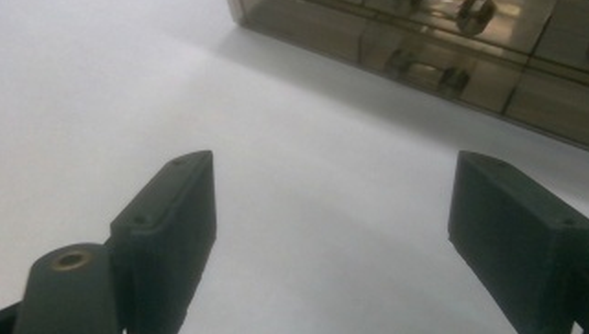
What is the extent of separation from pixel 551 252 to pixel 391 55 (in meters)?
0.134

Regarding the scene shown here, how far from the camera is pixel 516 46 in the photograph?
0.490ft

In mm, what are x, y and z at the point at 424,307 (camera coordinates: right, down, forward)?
(47, 50, 144)

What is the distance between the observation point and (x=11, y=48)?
25.1cm

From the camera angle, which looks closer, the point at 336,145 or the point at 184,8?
the point at 336,145

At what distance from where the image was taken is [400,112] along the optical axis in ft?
0.614

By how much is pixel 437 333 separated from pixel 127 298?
11.1cm

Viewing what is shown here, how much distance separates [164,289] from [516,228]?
0.065 meters

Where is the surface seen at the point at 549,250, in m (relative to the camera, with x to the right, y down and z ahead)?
(0.043, 0.014, 0.067)

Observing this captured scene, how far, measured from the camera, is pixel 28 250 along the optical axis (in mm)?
175

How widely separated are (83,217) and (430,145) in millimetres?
158

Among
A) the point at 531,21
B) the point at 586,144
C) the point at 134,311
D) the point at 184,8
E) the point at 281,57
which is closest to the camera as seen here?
the point at 134,311

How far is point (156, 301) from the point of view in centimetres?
6.9

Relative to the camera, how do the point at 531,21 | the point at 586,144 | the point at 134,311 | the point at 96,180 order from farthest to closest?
the point at 96,180
the point at 586,144
the point at 531,21
the point at 134,311

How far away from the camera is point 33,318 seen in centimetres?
5.4

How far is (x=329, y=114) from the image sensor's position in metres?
0.192

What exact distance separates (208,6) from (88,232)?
0.501 feet

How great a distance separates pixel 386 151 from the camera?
0.584ft

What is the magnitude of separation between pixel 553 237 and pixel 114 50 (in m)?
0.242

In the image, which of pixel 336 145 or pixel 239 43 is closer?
pixel 336 145

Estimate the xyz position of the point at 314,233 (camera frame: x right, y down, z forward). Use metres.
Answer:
(0.008, 0.027, 0.163)

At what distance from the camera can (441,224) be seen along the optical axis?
0.158 m

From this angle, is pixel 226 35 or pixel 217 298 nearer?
pixel 217 298
